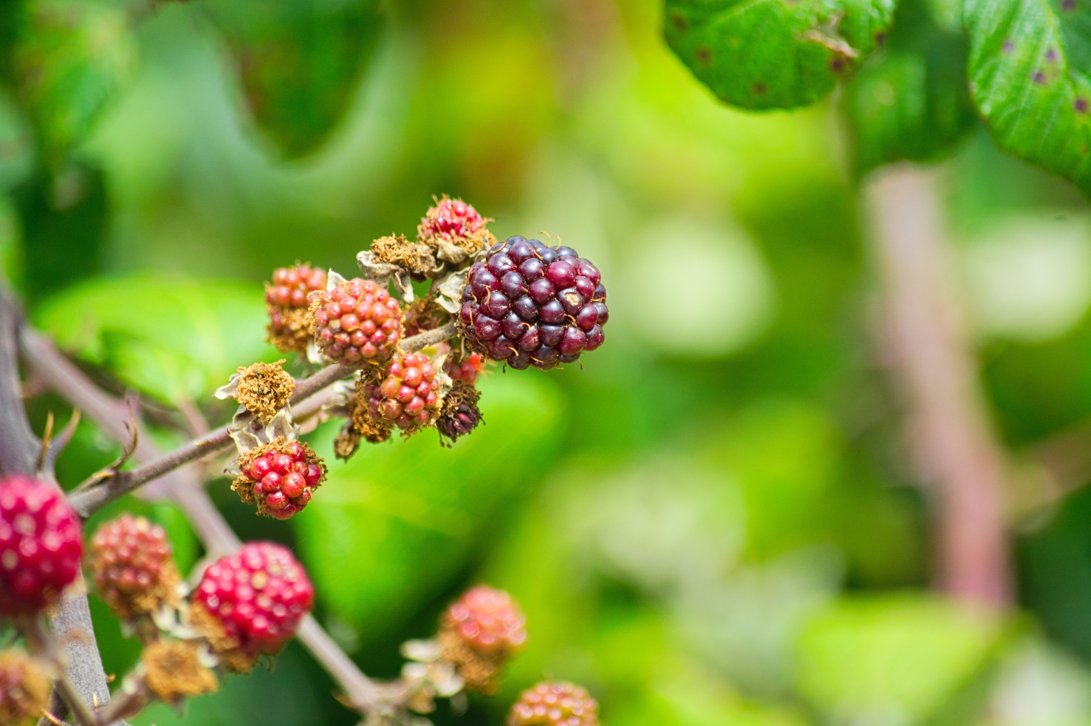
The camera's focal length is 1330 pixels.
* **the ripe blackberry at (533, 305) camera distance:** 17.0 cm
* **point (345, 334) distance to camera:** 16.7 cm
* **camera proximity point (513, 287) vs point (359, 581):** Point (513, 287)
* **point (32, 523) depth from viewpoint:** 15.4 cm
